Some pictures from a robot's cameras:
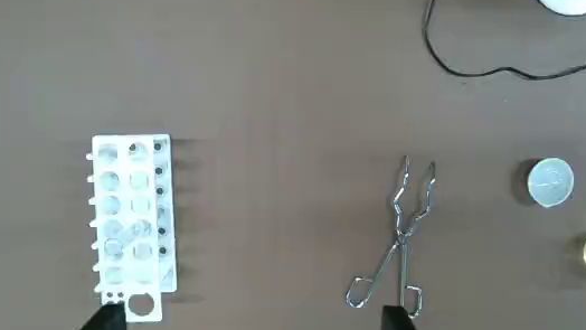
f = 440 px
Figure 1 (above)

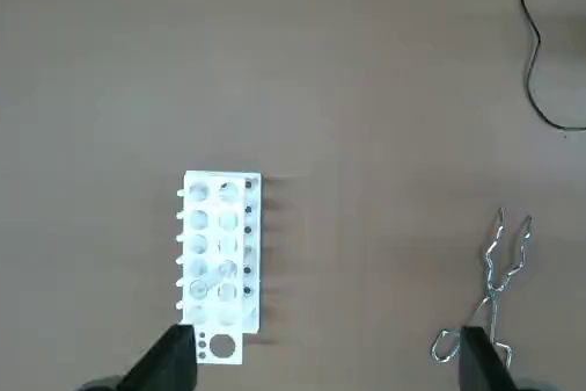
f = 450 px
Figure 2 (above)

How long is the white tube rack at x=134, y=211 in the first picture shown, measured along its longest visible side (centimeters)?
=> Maybe 22.5 centimeters.
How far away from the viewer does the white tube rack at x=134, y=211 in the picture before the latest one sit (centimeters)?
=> About 50.4 centimeters from the camera.
